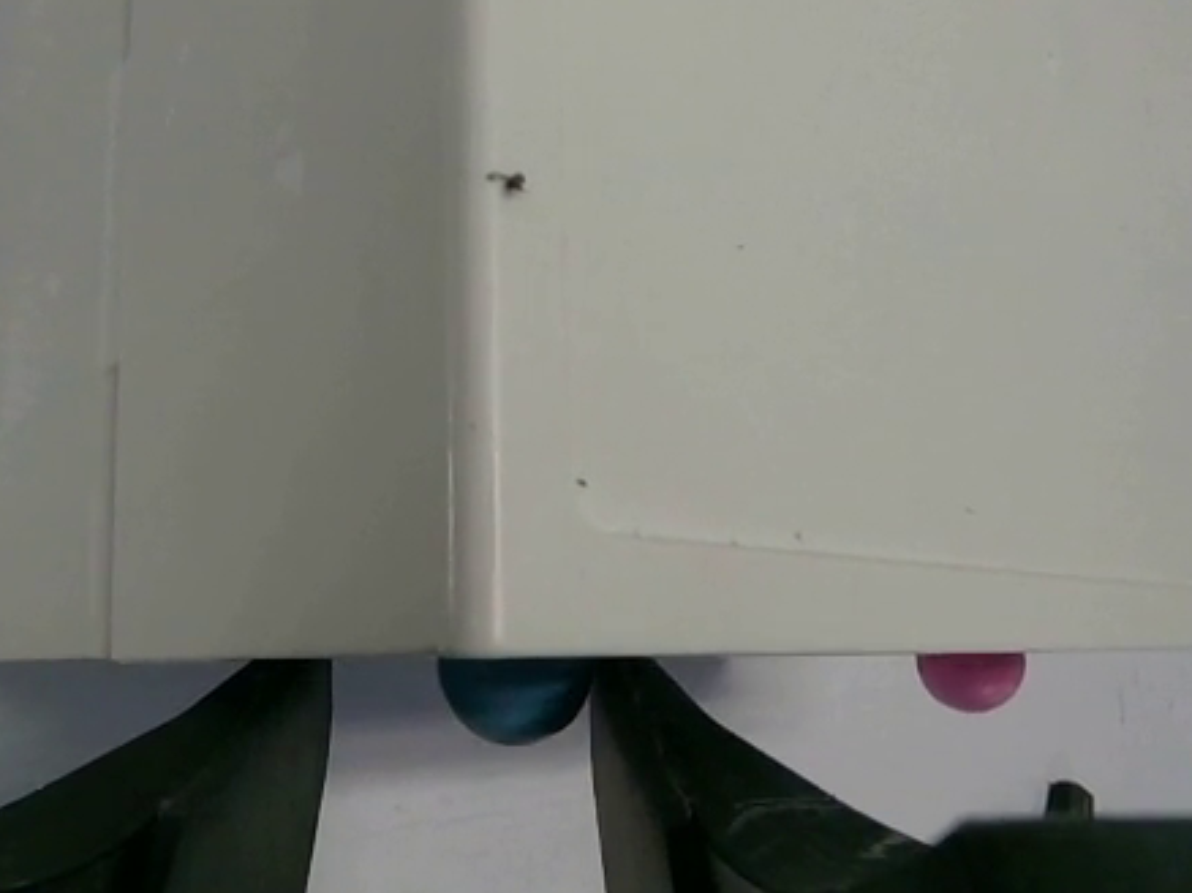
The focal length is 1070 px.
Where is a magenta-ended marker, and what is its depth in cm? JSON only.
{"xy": [970, 684], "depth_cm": 19.9}
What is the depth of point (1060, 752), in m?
0.48
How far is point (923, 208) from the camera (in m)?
0.13
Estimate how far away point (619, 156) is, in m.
0.10
